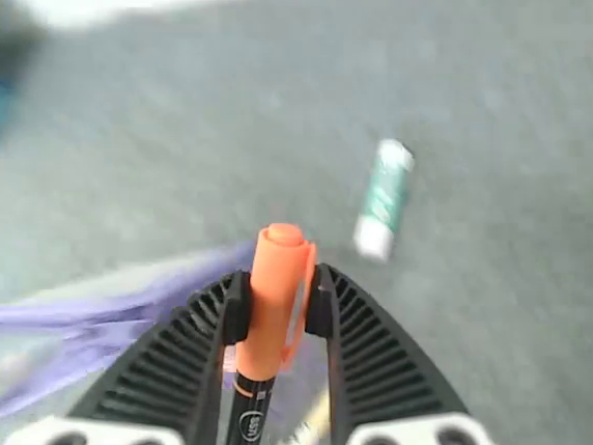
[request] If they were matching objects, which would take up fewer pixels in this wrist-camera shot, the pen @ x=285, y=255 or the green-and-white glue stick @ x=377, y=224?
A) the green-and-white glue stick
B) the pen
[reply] A
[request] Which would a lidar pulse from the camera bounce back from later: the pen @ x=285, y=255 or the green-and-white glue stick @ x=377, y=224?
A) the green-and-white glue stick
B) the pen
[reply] A
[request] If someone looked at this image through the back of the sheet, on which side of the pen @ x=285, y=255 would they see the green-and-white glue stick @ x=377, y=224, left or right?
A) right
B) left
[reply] B
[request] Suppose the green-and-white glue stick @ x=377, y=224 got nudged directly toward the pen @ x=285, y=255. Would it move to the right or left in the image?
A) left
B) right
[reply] A
